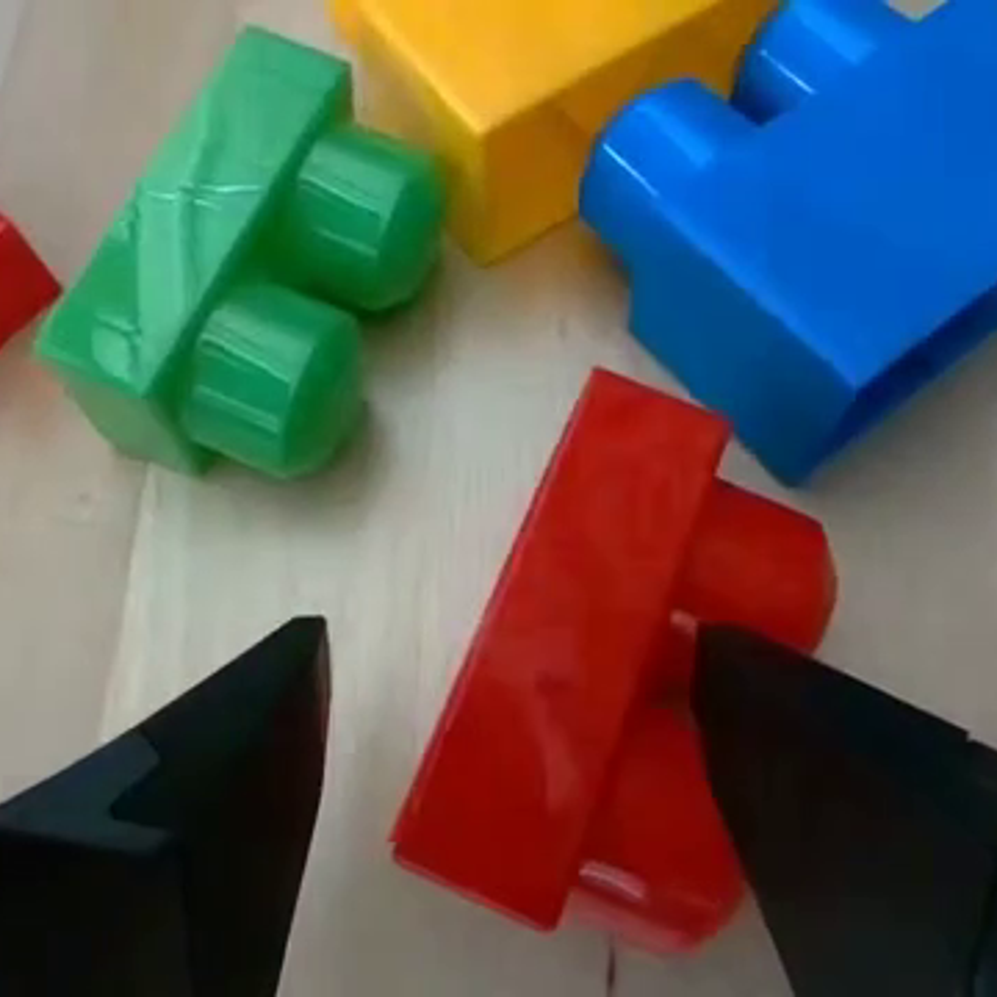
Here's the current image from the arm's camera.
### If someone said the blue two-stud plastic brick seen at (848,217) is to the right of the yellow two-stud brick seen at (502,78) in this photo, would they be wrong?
no

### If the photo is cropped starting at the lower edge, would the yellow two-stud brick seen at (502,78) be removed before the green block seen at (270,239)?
no

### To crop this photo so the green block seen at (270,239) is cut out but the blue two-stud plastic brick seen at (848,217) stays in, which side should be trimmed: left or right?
left

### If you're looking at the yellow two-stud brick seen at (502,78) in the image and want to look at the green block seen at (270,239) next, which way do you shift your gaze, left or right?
left

